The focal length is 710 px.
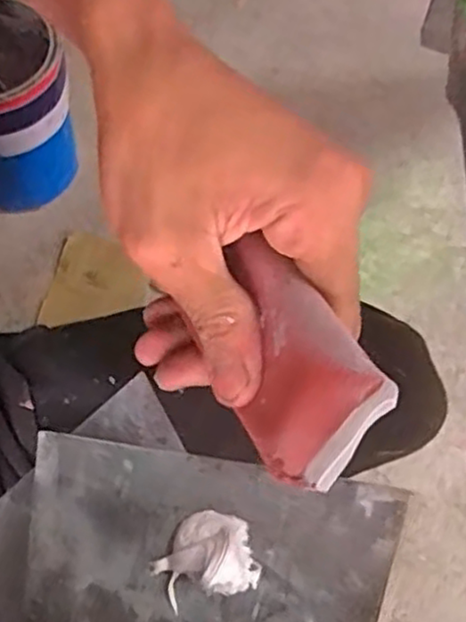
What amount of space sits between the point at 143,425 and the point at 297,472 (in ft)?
0.29

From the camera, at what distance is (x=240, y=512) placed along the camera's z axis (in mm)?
270

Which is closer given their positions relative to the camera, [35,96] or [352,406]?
[352,406]

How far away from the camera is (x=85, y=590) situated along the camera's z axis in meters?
0.26

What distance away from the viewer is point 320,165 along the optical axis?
0.22m

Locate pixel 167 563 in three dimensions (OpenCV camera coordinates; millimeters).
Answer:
(-24, 94, 258)

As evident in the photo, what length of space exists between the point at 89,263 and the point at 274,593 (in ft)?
2.21

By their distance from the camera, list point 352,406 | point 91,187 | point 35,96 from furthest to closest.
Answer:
point 91,187
point 35,96
point 352,406

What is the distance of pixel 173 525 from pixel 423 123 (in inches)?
34.68

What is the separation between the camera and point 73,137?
2.965ft

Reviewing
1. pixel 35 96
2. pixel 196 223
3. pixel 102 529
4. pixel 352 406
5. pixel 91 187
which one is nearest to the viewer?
pixel 352 406

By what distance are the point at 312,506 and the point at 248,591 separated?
3.9 cm

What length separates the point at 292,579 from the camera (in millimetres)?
259

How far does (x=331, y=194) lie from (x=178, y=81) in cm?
6.0

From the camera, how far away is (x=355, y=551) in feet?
0.86

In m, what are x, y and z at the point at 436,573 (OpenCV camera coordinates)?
(0.210, 0.276, 0.764)

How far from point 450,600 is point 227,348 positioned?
62.7cm

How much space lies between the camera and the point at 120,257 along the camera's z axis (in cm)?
88.9

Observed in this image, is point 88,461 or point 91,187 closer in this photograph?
point 88,461

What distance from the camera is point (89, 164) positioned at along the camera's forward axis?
93.8 cm

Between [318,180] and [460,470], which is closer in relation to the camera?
[318,180]

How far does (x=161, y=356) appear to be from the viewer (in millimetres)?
270

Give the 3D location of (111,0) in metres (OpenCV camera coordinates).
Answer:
(-0.041, -0.103, 0.238)
